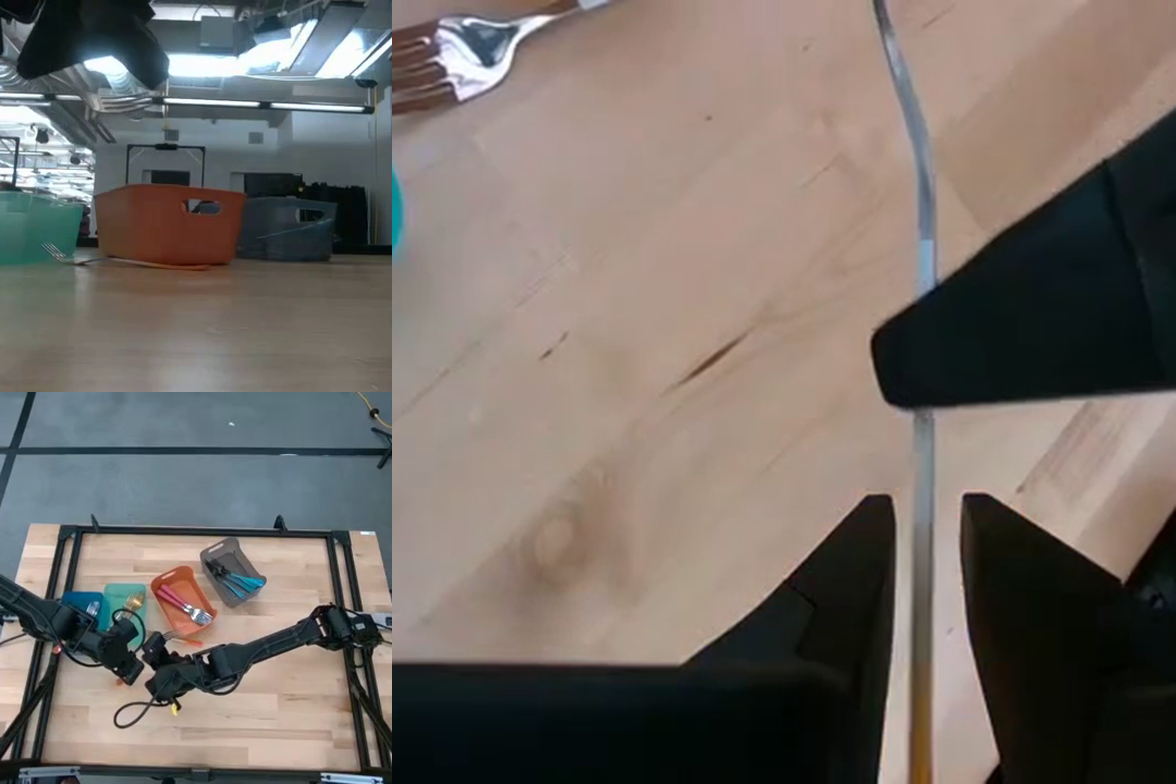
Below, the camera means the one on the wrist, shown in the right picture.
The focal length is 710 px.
> how far away is the surface at x=578, y=214 from the camera in this shot
Tell me briefly.
Roughly 23.0 cm from the viewpoint.
> Answer this for the image: the surface at x=1037, y=732 closer to the camera than the surface at x=786, y=223? (Y/N)
Y
> Could you estimate how much farther the surface at x=837, y=482 is from the camera than the surface at x=523, y=475? Tell me briefly.
By about 4.3 cm.
